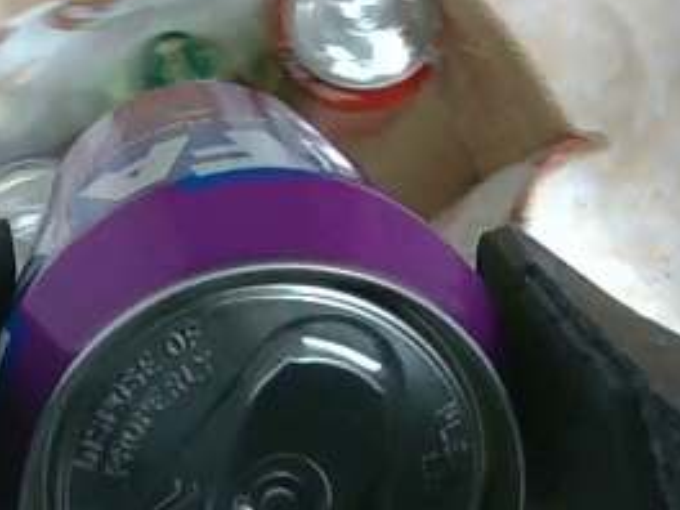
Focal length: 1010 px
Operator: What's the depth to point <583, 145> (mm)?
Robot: 323 millimetres
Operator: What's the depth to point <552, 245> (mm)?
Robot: 481 millimetres
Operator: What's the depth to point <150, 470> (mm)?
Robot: 105 millimetres
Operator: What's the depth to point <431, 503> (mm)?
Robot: 112 millimetres
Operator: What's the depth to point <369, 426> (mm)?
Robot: 108 millimetres
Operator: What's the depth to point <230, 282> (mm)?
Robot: 101 millimetres
